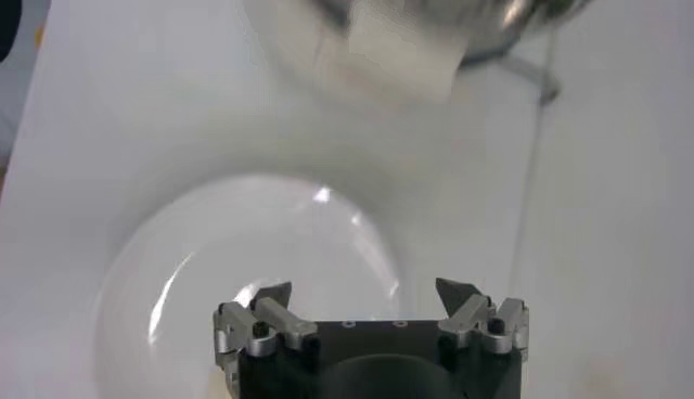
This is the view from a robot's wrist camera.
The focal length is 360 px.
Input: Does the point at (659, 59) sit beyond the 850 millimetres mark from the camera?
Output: No.
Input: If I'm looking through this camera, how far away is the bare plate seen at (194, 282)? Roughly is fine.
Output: About 37 centimetres from the camera.
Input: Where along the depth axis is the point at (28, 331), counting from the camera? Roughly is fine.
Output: Estimated at 33 centimetres.
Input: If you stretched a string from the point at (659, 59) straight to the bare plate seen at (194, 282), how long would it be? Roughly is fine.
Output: Roughly 78 centimetres.
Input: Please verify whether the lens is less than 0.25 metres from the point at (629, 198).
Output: No.
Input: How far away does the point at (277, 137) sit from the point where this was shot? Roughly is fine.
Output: It's about 40 centimetres away.
